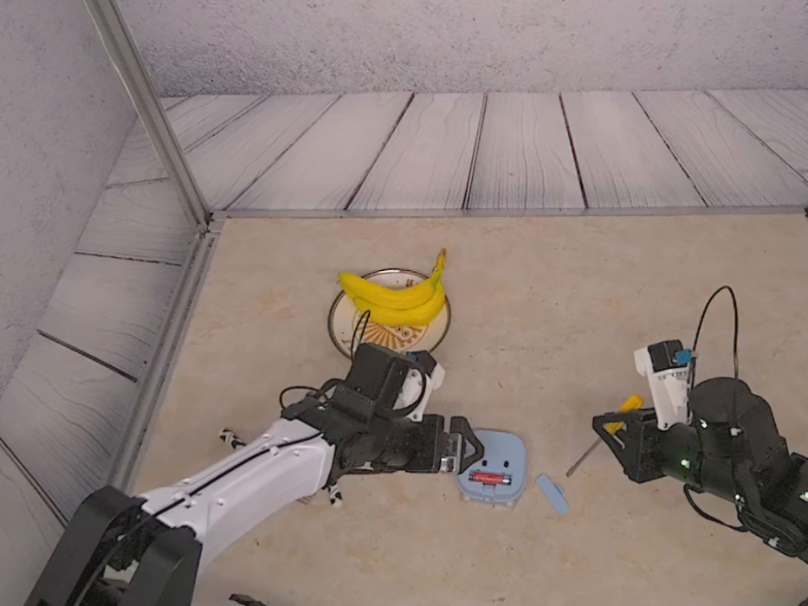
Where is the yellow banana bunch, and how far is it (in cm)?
(408, 306), 104.1 cm
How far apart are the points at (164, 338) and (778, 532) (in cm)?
97.0
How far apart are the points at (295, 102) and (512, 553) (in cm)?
77.2
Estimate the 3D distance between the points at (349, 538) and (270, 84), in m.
0.707
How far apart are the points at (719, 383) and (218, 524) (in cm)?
45.2
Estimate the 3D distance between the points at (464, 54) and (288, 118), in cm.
32.4
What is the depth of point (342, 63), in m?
1.042
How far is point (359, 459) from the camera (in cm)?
66.8
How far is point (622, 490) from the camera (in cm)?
89.3
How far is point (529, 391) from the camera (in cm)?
99.2
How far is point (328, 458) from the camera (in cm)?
60.6
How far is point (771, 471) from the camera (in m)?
0.598
